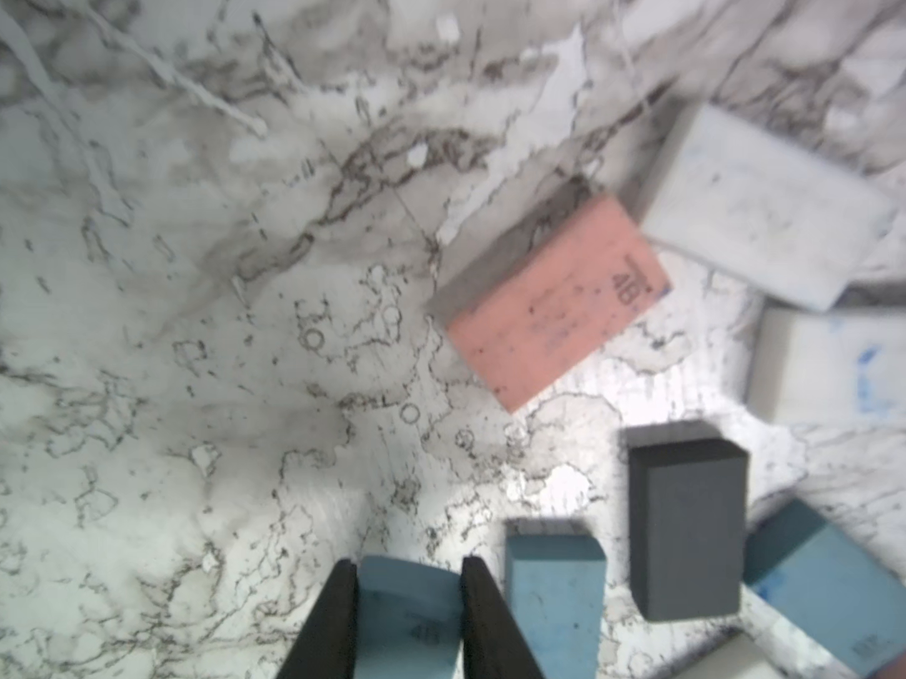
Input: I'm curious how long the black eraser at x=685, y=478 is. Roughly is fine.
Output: 45 mm
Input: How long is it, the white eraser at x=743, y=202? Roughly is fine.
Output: 45 mm
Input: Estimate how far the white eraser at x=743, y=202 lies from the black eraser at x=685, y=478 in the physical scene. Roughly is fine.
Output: 58 mm
